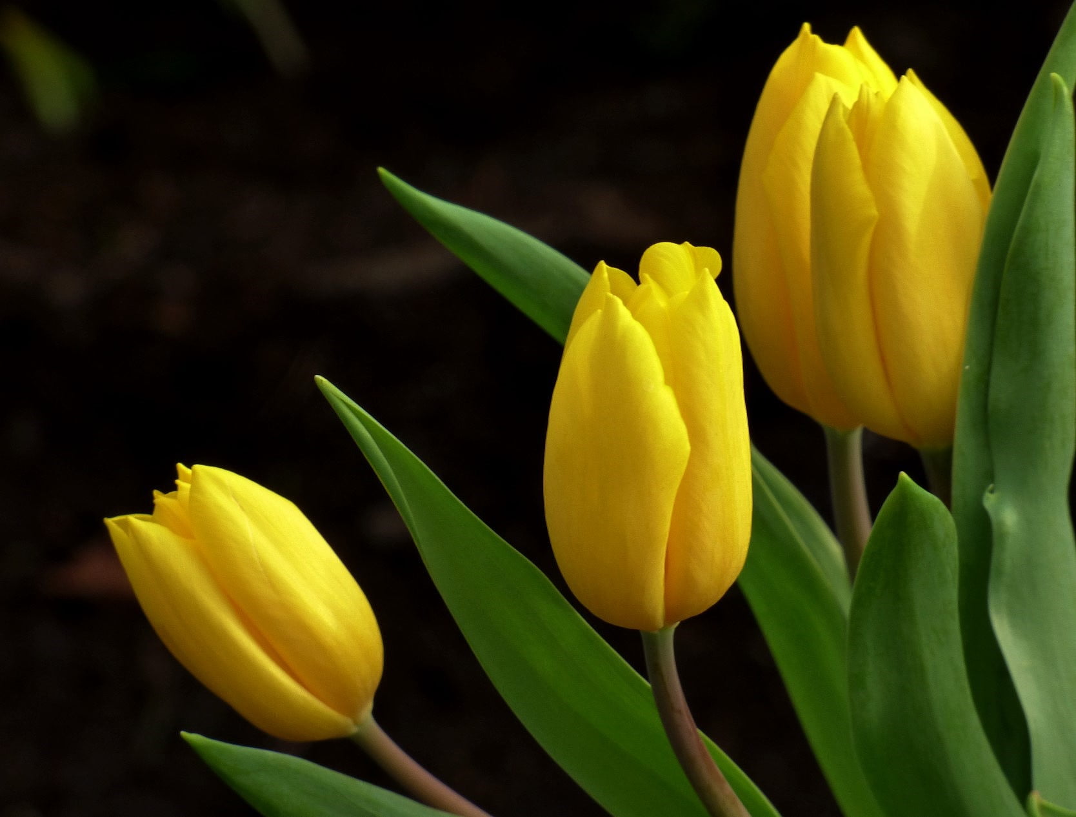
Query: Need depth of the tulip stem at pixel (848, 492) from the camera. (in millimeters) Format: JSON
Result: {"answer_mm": 302}
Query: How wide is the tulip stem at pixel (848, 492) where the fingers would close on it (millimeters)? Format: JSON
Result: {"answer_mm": 6}
